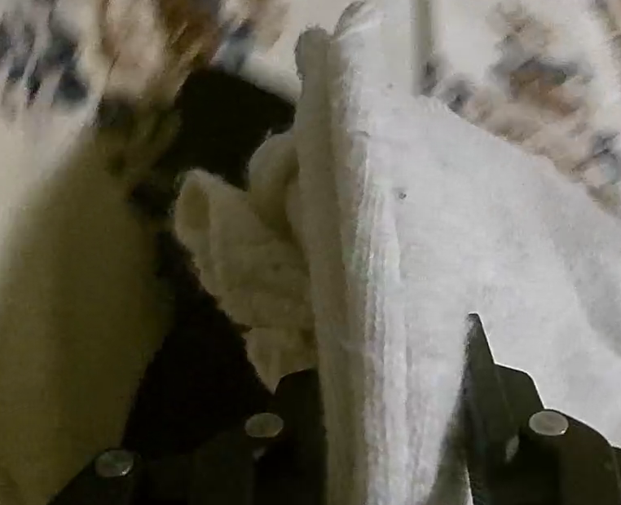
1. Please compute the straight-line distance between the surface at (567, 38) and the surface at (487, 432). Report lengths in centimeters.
About 67cm.
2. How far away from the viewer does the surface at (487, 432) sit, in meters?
About 0.08m.
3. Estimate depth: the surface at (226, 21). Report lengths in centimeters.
About 27cm.
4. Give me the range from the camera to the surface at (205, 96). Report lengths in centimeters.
About 20cm.
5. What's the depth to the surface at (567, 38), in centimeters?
About 57cm.
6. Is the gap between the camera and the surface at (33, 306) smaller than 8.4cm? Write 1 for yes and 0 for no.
0
